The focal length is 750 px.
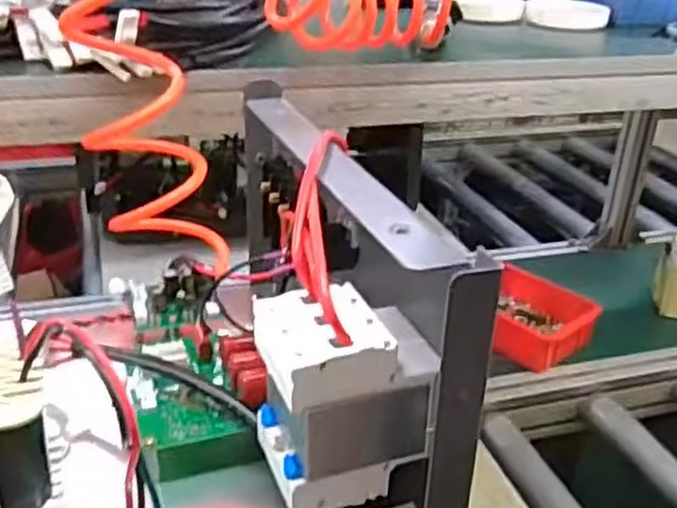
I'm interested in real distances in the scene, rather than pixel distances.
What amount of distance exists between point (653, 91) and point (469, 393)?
0.67 m

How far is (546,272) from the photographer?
48.15 inches

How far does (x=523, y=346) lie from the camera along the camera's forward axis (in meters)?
0.96

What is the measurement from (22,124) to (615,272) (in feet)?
2.97

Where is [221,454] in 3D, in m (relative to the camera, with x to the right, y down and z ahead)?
(-0.056, 0.098, 0.359)

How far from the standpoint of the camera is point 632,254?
1218mm

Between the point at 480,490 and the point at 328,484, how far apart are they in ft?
1.63

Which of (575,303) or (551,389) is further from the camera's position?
(575,303)

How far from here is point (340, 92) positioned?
0.72m

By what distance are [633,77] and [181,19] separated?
0.47 metres

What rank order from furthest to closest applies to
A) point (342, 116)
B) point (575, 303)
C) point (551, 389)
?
point (575, 303), point (551, 389), point (342, 116)

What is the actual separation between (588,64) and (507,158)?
1161 mm

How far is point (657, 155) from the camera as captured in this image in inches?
79.31

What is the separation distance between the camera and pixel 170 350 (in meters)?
0.40

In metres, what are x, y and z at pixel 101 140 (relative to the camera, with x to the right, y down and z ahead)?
(-0.163, -0.077, 0.526)

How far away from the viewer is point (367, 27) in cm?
62.8

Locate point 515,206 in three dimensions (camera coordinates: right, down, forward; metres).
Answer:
(0.420, -0.108, 1.776)

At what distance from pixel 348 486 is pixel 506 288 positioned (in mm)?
824

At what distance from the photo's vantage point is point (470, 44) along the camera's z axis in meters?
0.95

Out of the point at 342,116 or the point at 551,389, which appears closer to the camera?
the point at 342,116

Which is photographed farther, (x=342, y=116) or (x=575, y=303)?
(x=575, y=303)

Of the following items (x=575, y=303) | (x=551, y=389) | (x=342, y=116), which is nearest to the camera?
(x=342, y=116)

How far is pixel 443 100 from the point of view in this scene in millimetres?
758
